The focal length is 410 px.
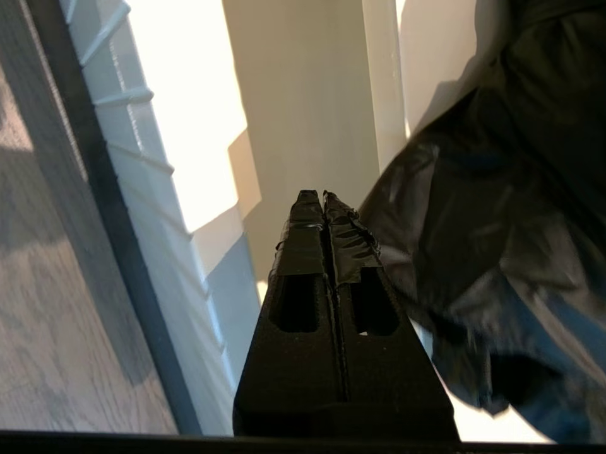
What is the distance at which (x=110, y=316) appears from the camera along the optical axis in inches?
20.25

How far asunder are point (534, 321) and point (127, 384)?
22.15 inches

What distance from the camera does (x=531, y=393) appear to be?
5.18 inches

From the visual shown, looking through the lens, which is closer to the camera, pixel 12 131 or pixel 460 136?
pixel 460 136

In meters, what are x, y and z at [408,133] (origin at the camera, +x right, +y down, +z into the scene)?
(0.039, -0.035, 0.154)

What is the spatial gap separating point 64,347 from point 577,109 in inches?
22.20

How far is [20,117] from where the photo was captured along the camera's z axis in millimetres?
414

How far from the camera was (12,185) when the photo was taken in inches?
16.70

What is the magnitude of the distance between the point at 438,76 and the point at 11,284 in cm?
50.0

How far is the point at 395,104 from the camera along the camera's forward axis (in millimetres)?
151

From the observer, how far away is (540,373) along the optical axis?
0.13 meters

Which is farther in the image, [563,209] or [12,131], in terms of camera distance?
[12,131]

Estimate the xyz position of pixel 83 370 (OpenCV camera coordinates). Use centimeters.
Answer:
(-28.8, 18.8, 51.2)

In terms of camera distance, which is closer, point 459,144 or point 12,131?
point 459,144

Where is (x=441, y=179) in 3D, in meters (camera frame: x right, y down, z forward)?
(0.048, -0.017, 0.143)

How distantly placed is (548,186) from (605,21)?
1.98 inches

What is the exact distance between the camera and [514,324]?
0.12 metres

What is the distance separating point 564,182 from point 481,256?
3.3cm

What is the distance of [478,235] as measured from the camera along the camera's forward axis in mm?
130

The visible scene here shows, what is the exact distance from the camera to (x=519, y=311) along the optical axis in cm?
12.2
